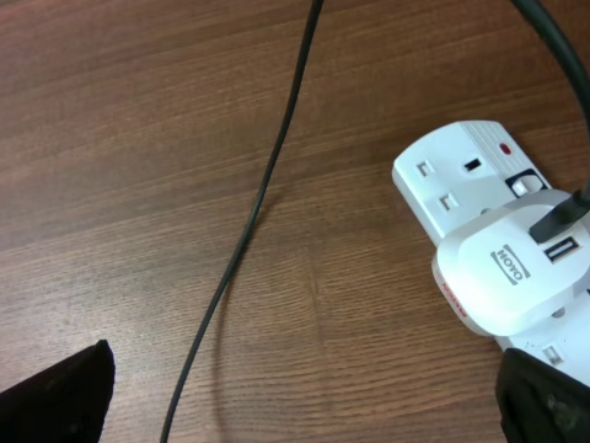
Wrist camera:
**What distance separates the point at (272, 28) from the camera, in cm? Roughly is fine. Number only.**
29

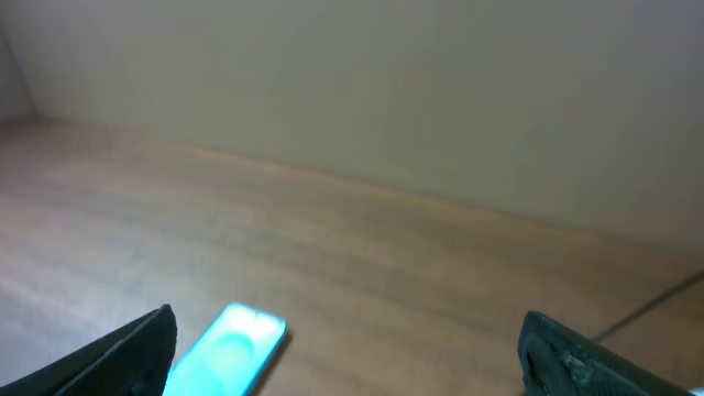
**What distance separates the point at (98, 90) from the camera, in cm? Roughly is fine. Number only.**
73

